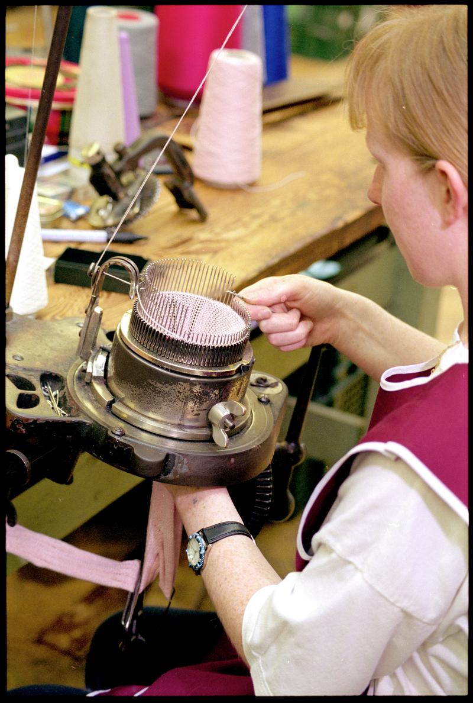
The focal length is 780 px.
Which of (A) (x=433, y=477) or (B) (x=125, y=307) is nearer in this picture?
(A) (x=433, y=477)

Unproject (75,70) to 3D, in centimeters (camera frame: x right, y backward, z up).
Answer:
(-39, -191, 69)

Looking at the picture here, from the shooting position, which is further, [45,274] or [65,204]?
[65,204]

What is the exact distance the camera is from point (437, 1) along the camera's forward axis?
28.7 inches

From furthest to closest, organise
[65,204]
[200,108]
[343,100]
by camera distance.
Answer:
1. [200,108]
2. [65,204]
3. [343,100]

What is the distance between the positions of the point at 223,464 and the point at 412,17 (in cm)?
46

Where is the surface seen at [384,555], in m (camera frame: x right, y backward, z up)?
(0.12, -0.62, -0.16)

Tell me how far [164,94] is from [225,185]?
56 centimetres

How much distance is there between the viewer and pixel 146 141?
4.74 feet

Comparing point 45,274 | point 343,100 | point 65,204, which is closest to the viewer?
point 343,100

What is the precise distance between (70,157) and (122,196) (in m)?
0.24

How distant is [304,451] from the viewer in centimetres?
109

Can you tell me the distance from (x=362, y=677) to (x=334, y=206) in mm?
1133

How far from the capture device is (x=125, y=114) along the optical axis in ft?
5.48

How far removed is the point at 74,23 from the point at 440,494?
177cm

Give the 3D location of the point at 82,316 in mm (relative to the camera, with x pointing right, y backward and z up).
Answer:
(-208, -1050, 47)

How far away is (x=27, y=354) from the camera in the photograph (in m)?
0.87

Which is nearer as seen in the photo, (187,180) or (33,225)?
(33,225)

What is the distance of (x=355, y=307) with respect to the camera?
1068mm

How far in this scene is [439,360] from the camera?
2.63ft

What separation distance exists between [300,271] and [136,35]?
76cm

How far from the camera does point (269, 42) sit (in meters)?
2.22

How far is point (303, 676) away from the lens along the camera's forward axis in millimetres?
680
